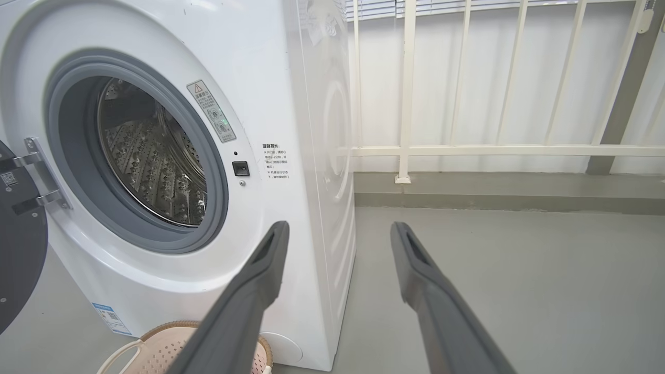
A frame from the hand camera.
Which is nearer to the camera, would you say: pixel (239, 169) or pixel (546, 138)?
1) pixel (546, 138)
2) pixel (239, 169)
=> 2
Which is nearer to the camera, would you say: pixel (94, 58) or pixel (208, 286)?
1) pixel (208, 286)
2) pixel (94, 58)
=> 2
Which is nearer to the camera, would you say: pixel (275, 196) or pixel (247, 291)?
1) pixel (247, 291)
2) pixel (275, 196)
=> 1
